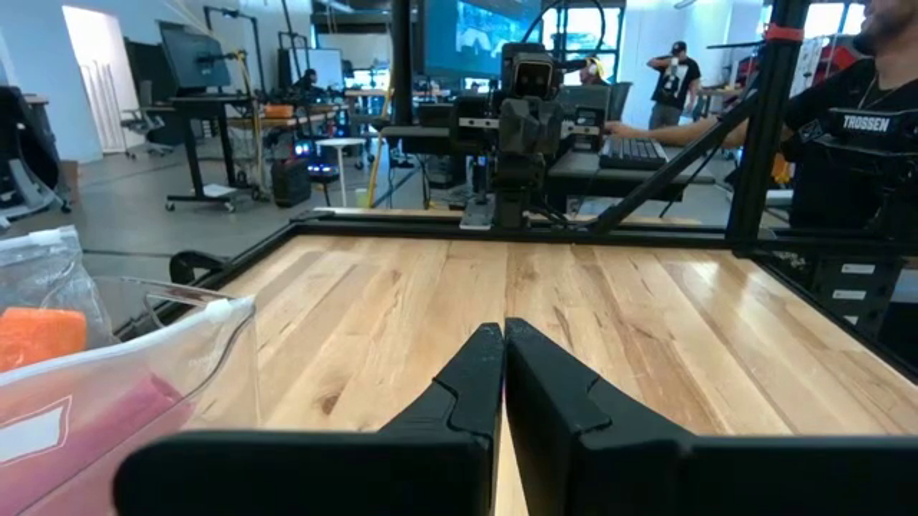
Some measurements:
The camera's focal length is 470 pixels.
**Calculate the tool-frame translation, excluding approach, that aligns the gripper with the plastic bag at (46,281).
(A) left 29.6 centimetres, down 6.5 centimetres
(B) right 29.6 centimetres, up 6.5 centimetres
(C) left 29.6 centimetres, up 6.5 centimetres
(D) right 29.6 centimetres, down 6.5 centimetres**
(A) left 29.6 centimetres, down 6.5 centimetres

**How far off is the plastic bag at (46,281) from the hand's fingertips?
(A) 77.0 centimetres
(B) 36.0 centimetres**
(B) 36.0 centimetres

